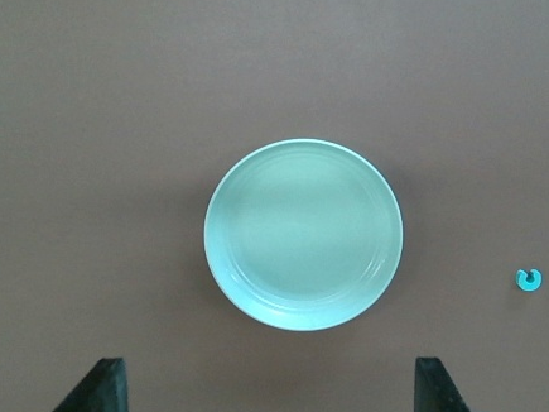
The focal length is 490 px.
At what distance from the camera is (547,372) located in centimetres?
53.8

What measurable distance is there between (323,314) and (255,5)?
1.047 feet

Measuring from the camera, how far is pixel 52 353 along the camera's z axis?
0.56 meters

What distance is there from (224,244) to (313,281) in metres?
0.10

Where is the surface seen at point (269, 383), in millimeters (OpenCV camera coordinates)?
(-5, 197, 555)

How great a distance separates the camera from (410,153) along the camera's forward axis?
0.49 m

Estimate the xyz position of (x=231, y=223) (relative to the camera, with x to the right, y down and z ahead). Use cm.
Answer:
(-4.3, 1.7, 50.8)

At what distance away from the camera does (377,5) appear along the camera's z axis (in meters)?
0.46

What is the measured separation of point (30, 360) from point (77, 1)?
1.267 feet

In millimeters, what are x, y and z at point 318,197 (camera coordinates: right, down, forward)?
(46, -9, 502)

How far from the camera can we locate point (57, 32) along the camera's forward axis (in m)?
0.48

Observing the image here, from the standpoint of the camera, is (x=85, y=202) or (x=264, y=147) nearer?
(x=264, y=147)

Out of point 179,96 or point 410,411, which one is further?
point 410,411

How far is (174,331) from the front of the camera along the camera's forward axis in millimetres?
546

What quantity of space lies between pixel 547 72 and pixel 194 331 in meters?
0.46

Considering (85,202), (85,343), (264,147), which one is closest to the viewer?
(264,147)

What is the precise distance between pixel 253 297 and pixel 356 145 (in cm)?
19.0

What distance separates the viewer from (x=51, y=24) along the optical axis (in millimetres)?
480

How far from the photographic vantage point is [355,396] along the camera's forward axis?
0.55m

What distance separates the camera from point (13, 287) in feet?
1.78

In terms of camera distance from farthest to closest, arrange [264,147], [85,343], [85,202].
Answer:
[85,343], [85,202], [264,147]

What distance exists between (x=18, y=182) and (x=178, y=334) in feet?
0.76

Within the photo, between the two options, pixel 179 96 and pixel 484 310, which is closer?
pixel 179 96
